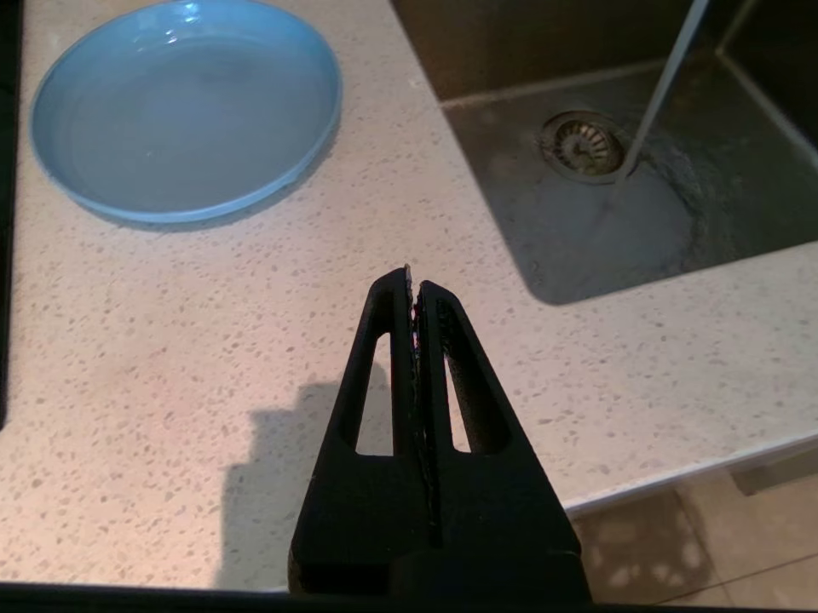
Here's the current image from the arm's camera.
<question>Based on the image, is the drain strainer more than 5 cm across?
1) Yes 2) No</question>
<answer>1</answer>
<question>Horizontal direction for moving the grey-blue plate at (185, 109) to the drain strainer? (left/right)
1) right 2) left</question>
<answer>1</answer>
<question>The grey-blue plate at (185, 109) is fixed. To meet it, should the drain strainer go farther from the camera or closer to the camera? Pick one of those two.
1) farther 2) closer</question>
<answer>2</answer>
